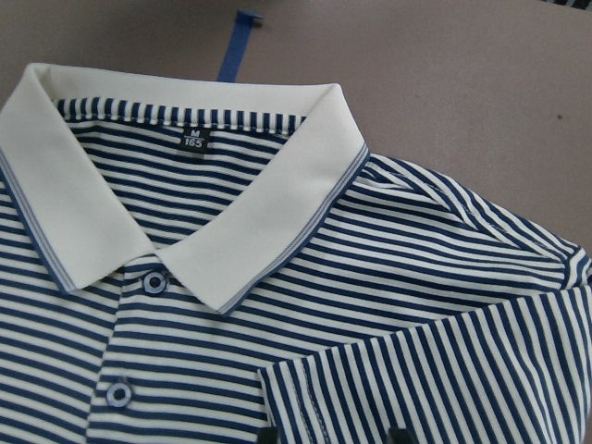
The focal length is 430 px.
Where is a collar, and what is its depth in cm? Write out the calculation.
Location: (85, 235)
Edge pixels: (6, 179), (330, 202)
Span in pixels = sqrt((330 - 6)^2 + (202 - 179)^2) = 325 px
Actual span: about 16.0 cm
Distance = focal length * actual span / span in pixels = 430 * 16.0 / 325 = 21.2 cm
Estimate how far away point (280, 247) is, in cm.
20.6
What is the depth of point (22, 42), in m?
0.241
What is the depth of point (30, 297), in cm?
20.0
